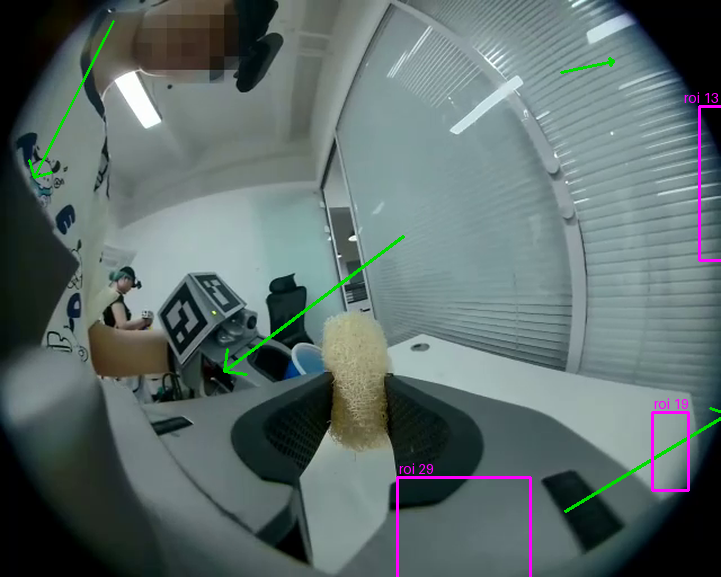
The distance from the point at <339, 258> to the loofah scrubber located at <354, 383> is 2.07 meters.
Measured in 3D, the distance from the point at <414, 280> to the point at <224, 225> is 2.14 meters.
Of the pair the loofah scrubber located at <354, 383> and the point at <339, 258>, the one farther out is the point at <339, 258>.
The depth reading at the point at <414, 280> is 0.72 meters.
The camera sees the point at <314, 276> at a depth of 1.94 meters.
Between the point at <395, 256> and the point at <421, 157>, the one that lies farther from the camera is the point at <395, 256>.
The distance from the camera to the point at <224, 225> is 1.62 meters.
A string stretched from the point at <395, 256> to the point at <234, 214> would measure 2.00 meters.
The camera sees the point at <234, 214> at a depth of 1.66 meters.
